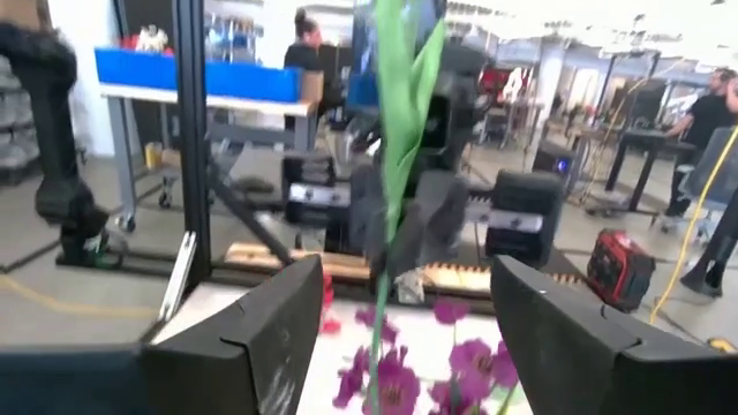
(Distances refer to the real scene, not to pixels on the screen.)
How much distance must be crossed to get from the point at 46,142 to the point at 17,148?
3553mm

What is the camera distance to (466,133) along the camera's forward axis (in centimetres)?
25.6

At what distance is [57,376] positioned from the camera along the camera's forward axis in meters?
0.03

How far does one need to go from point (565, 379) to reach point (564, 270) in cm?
309.0

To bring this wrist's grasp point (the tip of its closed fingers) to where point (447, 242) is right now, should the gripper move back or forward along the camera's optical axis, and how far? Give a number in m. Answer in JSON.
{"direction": "forward", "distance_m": 0.113}

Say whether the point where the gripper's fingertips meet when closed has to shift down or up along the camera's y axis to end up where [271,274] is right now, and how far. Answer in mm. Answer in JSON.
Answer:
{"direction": "down", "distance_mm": 116}

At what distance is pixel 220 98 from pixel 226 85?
0.08 meters

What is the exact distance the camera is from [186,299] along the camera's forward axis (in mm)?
682

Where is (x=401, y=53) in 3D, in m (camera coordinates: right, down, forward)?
(0.013, -0.073, 0.174)

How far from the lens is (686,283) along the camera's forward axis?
2825mm

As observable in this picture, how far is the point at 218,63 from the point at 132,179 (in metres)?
1.18

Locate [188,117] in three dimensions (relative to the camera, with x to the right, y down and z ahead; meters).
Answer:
(-0.310, -0.155, 0.619)

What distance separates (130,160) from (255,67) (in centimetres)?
126.2

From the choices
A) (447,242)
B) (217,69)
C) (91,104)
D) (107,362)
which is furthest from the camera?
(91,104)

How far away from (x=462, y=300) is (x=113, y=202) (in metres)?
3.12

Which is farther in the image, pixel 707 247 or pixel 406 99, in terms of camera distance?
pixel 707 247

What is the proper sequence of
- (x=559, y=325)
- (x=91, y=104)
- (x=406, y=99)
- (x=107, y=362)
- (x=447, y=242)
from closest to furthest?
(x=107, y=362)
(x=559, y=325)
(x=406, y=99)
(x=447, y=242)
(x=91, y=104)

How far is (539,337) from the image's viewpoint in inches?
3.30

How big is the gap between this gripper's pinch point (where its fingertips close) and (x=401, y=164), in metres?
0.09

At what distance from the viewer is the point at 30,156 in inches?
127.68

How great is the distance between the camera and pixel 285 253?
700 mm

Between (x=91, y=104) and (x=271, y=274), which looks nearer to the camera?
(x=271, y=274)

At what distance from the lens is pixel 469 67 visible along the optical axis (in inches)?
11.27

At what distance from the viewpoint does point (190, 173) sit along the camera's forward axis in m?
0.65

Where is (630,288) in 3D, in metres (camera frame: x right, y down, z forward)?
(1.596, 0.491, 2.305)

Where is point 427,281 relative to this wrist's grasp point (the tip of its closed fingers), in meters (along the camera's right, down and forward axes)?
(0.106, 0.139, 0.710)

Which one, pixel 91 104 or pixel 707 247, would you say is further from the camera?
pixel 91 104
